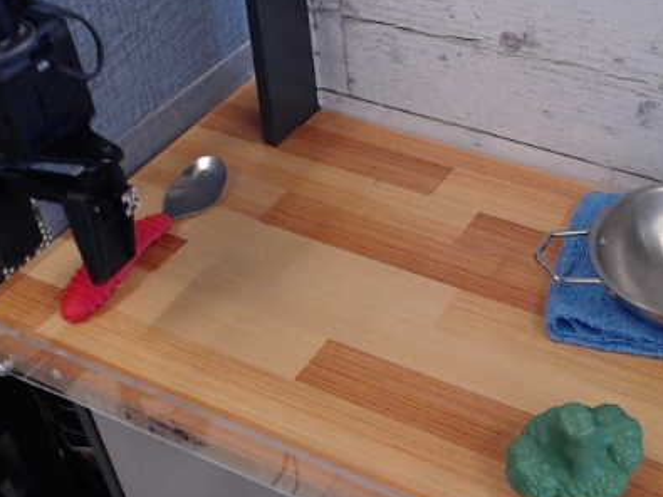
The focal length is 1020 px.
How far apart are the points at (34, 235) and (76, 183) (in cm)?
7.7
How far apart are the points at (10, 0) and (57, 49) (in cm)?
2.9
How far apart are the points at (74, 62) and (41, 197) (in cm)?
6.1
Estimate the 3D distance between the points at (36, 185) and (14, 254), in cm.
5.3
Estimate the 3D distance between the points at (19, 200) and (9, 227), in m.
0.01
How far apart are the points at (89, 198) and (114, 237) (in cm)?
3.6
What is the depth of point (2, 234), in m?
0.48
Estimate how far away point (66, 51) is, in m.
0.44
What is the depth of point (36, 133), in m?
0.43
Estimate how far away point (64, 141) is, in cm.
43.8
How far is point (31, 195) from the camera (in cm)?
45.9
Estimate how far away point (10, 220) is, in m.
0.48
